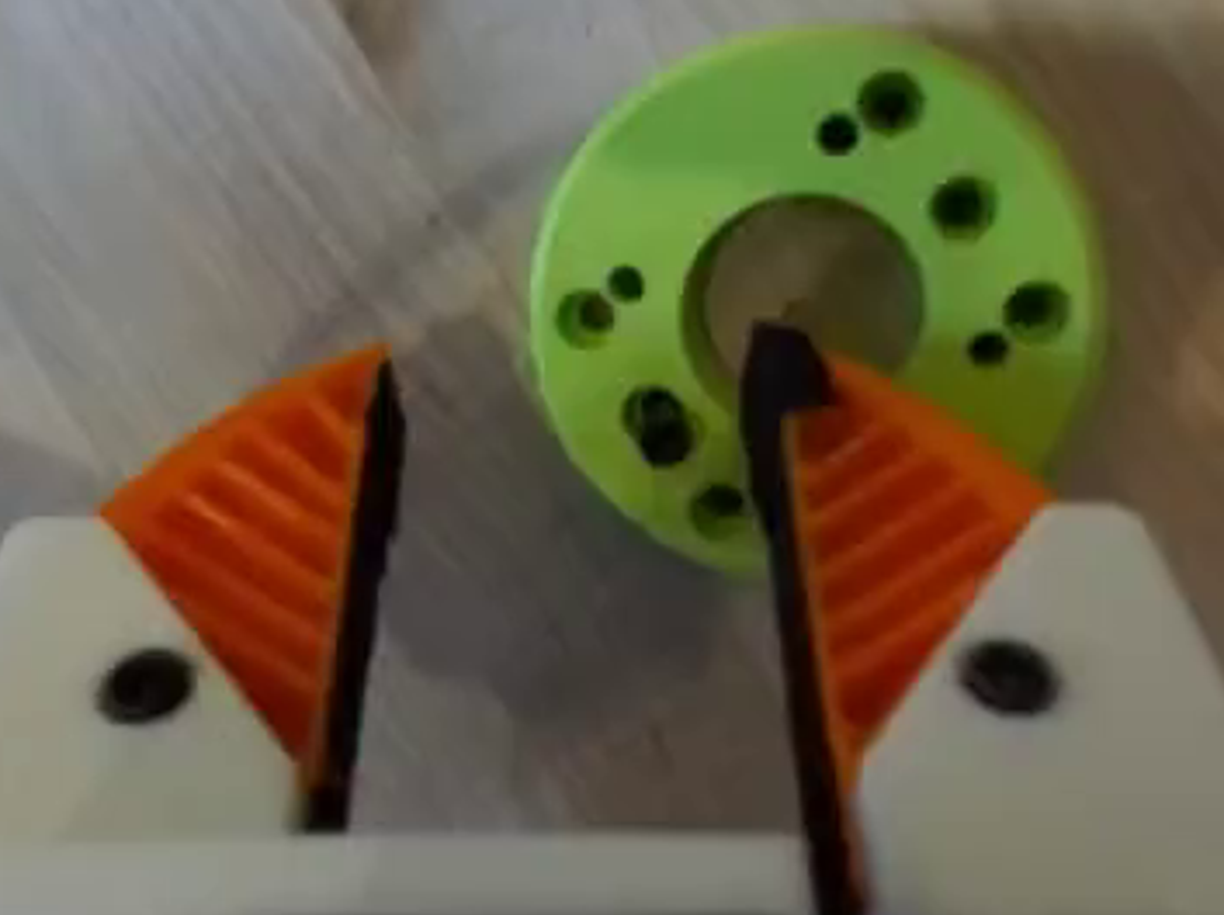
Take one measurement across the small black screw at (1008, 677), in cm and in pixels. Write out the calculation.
Actual size: about 1.1 cm
Edges: (962, 677), (1055, 677)
Size in pixels = 1055 - 962 = 93 px
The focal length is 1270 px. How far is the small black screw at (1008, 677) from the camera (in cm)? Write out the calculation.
Distance = focal length * actual size / size in pixels = 1270 * 1.1 / 93 = 15.0 cm
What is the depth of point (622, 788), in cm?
24.0
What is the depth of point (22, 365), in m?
0.261
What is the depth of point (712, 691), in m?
0.234
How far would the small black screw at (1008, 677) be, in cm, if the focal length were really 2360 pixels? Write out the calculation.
Distance = focal length * actual size / size in pixels = 2360 * 1.1 / 93 = 27.9 cm
